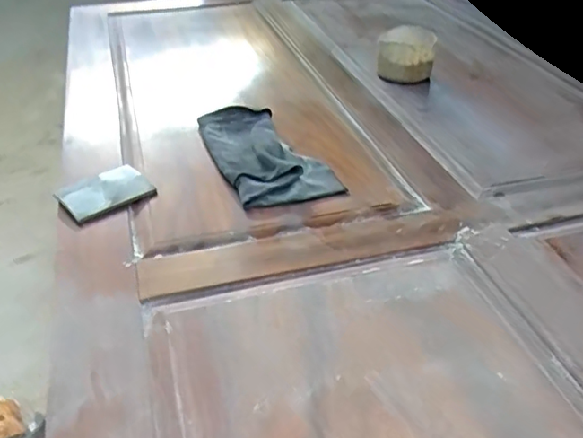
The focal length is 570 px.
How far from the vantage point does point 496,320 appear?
51.4 cm

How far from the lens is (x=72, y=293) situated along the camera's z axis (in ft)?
1.823

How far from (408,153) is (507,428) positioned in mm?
409

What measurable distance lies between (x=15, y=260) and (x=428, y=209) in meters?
0.904

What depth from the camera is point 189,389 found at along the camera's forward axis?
1.500 feet

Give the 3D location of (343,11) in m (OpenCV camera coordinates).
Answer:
(0.107, -0.432, 1.183)

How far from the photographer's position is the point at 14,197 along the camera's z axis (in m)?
1.351

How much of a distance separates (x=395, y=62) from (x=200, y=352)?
0.614 metres

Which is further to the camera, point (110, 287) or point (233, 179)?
point (233, 179)

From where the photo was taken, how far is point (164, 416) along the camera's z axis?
0.438m

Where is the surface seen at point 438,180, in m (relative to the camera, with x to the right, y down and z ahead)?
(0.180, -0.047, 0.700)

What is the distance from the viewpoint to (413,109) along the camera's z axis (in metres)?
0.862

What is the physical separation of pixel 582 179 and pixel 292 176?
36.4cm

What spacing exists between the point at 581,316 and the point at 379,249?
199 mm

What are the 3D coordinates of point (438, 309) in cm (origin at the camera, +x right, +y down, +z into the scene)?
(13.5, 8.3, 52.2)

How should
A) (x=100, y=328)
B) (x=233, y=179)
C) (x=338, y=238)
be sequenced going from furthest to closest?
1. (x=233, y=179)
2. (x=338, y=238)
3. (x=100, y=328)

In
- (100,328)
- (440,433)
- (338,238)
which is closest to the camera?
(440,433)

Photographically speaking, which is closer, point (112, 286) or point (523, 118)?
point (112, 286)

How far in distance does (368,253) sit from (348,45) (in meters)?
0.620

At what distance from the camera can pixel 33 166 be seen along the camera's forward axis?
4.730 ft

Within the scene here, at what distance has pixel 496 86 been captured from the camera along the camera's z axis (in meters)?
0.938

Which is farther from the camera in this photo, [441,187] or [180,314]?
[441,187]

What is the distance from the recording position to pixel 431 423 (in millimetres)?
430
